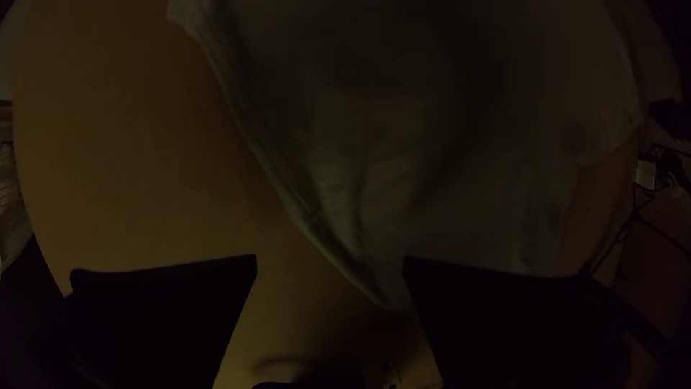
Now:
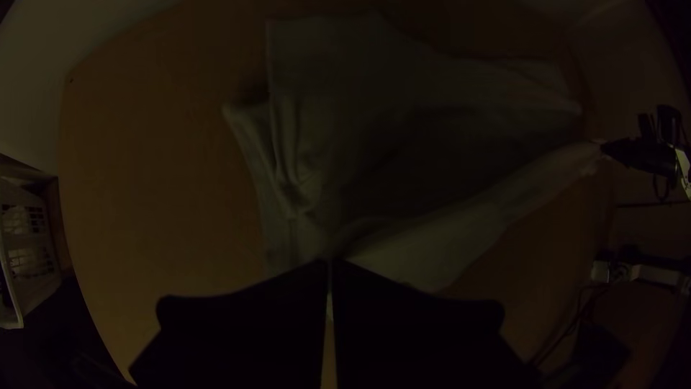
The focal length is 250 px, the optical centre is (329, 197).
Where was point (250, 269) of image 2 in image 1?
[158, 17]
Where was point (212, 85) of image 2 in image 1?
out of view
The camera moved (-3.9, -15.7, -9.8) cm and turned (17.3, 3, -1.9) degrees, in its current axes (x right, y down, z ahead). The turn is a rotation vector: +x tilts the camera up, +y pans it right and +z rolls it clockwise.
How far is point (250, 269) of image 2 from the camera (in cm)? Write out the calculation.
Same point in image 1: (158, 17)
Lens distortion: too large to triangulate
Depth ≈ 22.4 cm
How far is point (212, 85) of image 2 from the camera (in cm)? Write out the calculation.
Same point in image 1: out of view, so can't triangulate
Depth ≈ 23.4 cm
